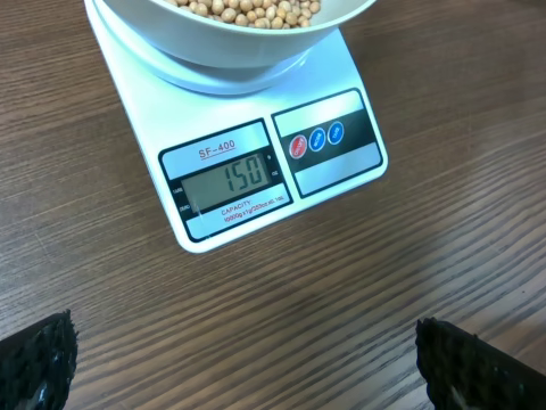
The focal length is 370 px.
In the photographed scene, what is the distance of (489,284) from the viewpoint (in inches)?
11.16

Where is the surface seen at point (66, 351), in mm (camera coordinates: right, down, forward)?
(-51, 36, 89)

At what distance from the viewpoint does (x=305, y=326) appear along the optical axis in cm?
23.5

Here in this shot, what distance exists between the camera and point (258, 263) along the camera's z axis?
0.23m

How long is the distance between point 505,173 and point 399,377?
18.3 cm

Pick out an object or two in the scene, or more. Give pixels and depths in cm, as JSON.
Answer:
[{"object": "bowl", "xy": [221, 57], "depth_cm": 16.6}, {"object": "scale", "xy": [333, 171], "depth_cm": 24.1}]

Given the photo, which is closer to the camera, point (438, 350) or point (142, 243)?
point (438, 350)

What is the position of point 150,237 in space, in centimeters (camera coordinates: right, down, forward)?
(-7.2, 1.9, 21.4)

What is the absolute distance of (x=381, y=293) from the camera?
255 mm

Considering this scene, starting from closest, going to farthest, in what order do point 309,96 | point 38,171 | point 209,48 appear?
point 209,48 → point 38,171 → point 309,96

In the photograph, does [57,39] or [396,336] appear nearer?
[57,39]

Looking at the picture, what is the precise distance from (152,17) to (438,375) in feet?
0.51

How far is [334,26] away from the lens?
156mm

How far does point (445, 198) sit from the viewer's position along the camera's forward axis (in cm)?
28.4

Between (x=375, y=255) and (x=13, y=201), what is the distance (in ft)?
0.74

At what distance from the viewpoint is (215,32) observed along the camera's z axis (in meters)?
0.14

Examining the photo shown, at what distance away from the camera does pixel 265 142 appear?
0.23m

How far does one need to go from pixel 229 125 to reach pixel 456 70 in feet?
0.68
